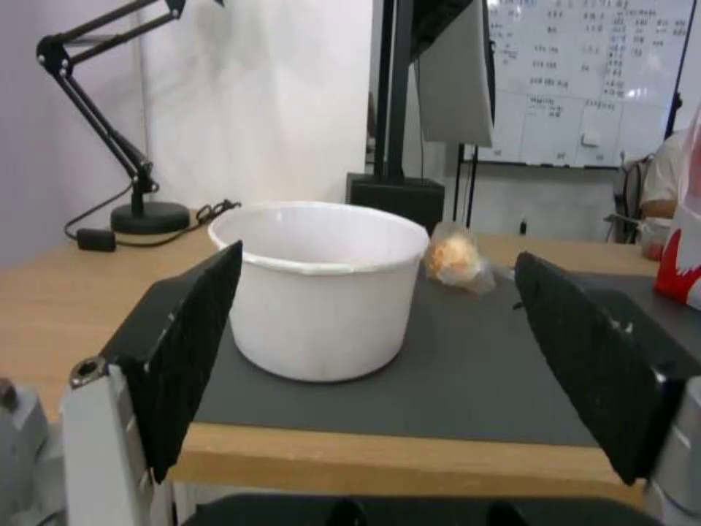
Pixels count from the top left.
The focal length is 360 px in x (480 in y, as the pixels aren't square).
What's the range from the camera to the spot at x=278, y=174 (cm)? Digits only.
85.9
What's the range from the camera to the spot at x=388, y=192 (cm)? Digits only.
71.7
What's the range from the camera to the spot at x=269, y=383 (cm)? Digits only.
31.7
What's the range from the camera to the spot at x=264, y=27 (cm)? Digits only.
79.4
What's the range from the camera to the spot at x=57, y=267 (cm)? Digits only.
50.3
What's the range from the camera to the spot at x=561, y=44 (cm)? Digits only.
260.2
